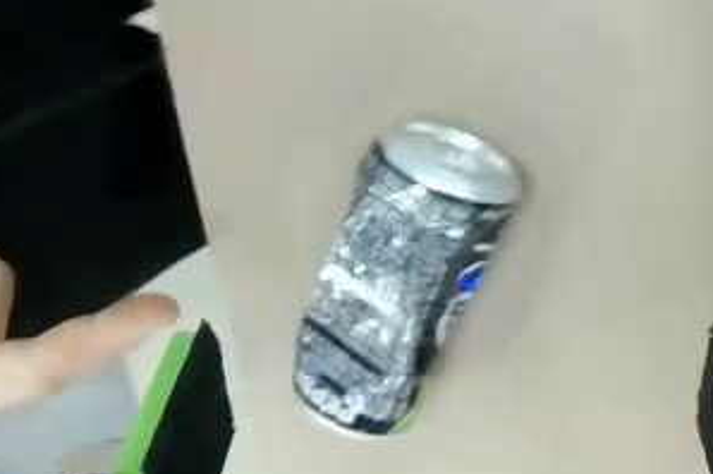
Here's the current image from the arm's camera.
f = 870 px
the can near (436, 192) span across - 5.2 cm
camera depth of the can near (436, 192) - 27.0 cm
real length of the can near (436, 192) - 11.8 cm
